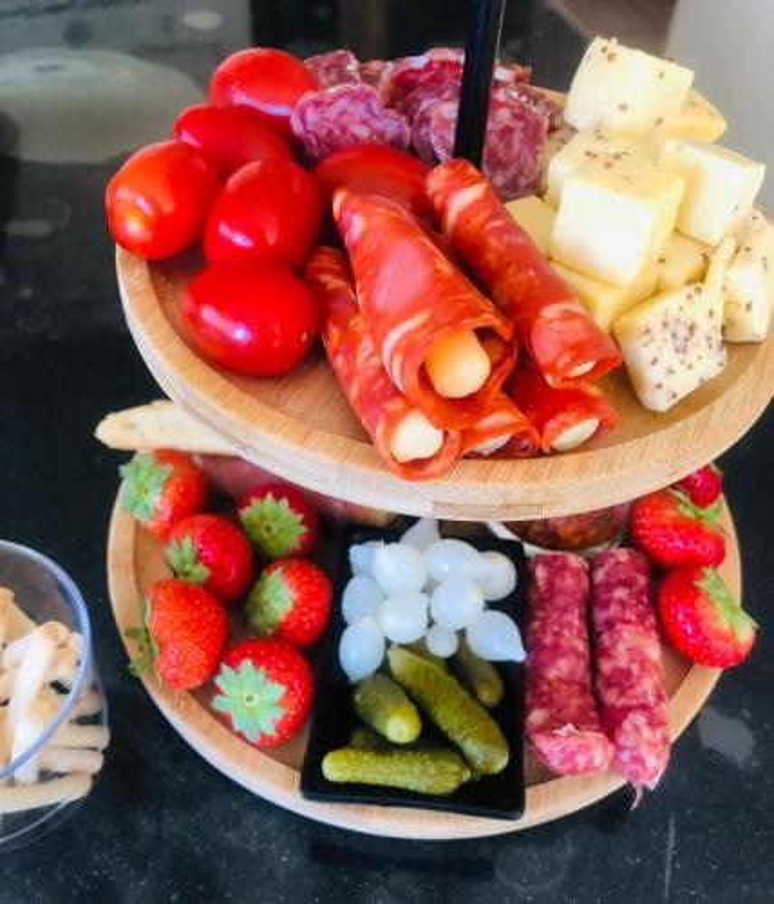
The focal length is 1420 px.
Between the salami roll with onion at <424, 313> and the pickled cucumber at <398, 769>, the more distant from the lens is the pickled cucumber.
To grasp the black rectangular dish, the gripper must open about seven centimetres.
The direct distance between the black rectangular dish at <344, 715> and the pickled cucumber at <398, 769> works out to three centimetres.
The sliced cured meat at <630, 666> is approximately two centimetres in width.
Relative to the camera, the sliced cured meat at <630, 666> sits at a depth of fifty-two centimetres.
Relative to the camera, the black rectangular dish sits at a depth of fifty-one centimetres.
